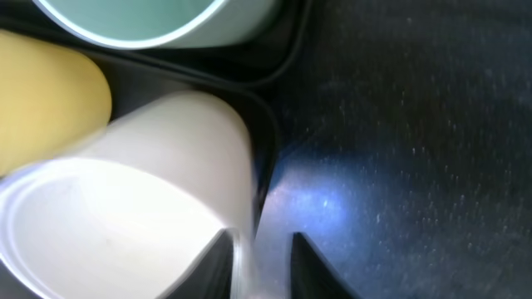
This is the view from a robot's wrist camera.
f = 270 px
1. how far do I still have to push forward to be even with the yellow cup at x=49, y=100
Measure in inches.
2.0 inches
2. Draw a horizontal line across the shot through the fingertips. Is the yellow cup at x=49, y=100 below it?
No
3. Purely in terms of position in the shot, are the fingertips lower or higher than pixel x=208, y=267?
Higher
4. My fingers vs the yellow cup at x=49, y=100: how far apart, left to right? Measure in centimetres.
Left 10.4 centimetres
